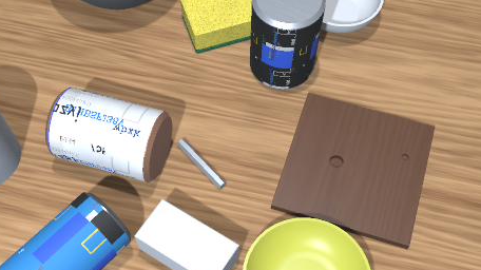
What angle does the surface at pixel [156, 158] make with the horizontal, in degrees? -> 90 degrees.
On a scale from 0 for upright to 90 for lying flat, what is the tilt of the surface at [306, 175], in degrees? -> 90 degrees.
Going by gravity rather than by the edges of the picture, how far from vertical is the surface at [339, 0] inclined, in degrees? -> 88 degrees.
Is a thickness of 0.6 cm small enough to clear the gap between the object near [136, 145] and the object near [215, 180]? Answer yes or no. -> Yes.
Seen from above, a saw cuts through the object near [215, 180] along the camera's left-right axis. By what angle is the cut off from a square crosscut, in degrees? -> 42 degrees.
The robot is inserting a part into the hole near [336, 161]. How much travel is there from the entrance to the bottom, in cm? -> 0.6 cm.
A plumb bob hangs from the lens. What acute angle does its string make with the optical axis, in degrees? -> 30 degrees.
